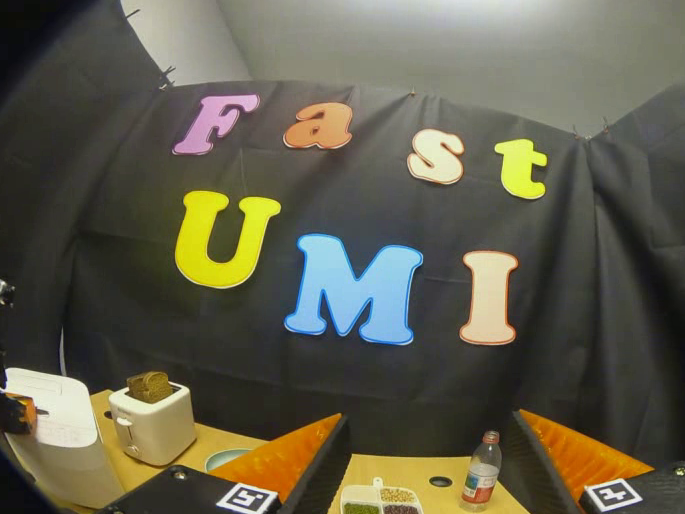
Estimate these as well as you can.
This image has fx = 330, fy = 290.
The picture puts the point at (200, 279) at a depth of 938mm.
The point at (166, 383) has a depth from the camera of 631mm.
From the point at (200, 279) to the point at (488, 392) it is 945mm.
The z-distance from the camera to the point at (191, 458) is 556mm.
The depth at the point at (488, 392) is 763mm.
The z-distance from the camera to the point at (352, 189) is 1004mm.
The estimated depth of the point at (214, 217) from the camera is 992mm.
